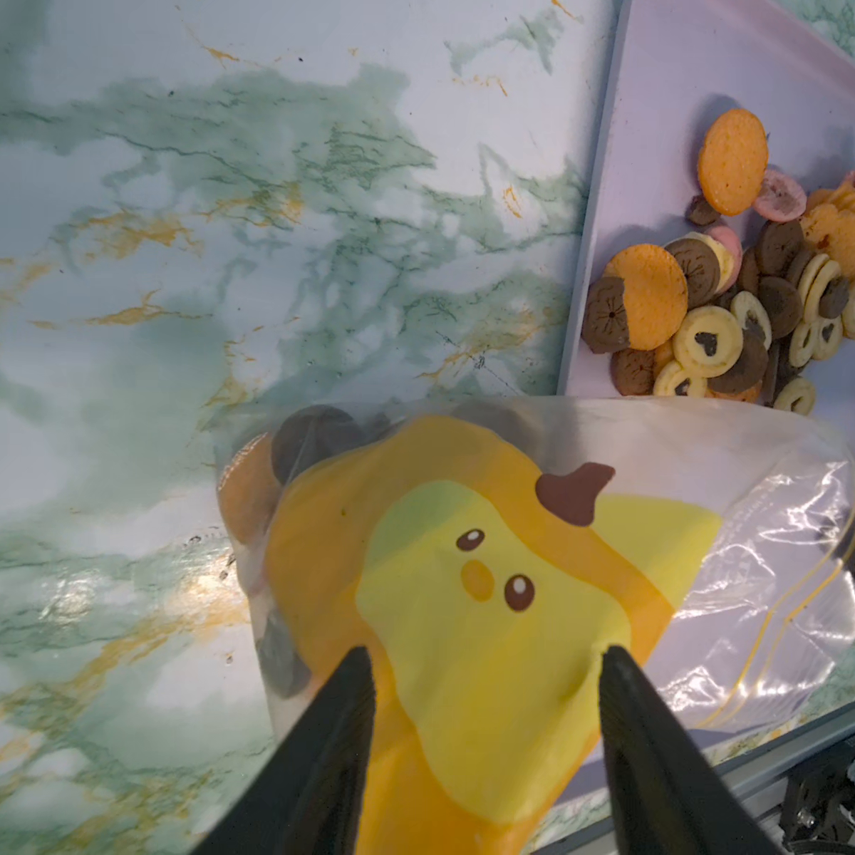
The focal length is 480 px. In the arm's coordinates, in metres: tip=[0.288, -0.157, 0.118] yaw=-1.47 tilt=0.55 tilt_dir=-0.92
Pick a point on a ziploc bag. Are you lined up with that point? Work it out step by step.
Ziploc bag: pixel (485, 539)
Where the gripper would land: (477, 672)
Gap right in the picture ~ 0.011 m
Gap up in the picture ~ 0.017 m
Picture right, in the arm's axes = (cos(yaw), sin(yaw)) = (cos(-1.47), sin(-1.47)) = (0.101, -0.995)
Picture up, in the arm's axes = (-sin(yaw), cos(yaw)) = (0.995, 0.101)
Move = gap right * picture right + gap up * picture up = 0.011 * (0.101, -0.995) + 0.017 * (0.995, 0.101) = (0.018, -0.009) m
Goal = tip + move = (0.288, -0.157) + (0.018, -0.009) = (0.306, -0.166) m
Distance to move = sqrt(0.018**2 + (-0.009)**2) = 0.02012 m
Lined up (within 0.02 m)? 0.02012 >= 0.02, so no
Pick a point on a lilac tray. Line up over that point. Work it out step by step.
Lilac tray: pixel (704, 58)
Where the gripper would land: (477, 672)
Gap right in the picture ~ 0.169 m
Gap up in the picture ~ 0.171 m
Picture right, in the arm's axes = (cos(yaw), sin(yaw)) = (cos(-1.47), sin(-1.47)) = (0.101, -0.995)
Picture up, in the arm's axes = (-sin(yaw), cos(yaw)) = (0.995, 0.101)
Move = gap right * picture right + gap up * picture up = 0.169 * (0.101, -0.995) + 0.171 * (0.995, 0.101) = (0.187, -0.151) m
Goal = tip + move = (0.288, -0.157) + (0.187, -0.151) = (0.475, -0.308) m
Distance to move = sqrt(0.187**2 + (-0.151)**2) = 0.240 m
Lined up to begin with (within 0.02 m)? 0.240 >= 0.02, so no
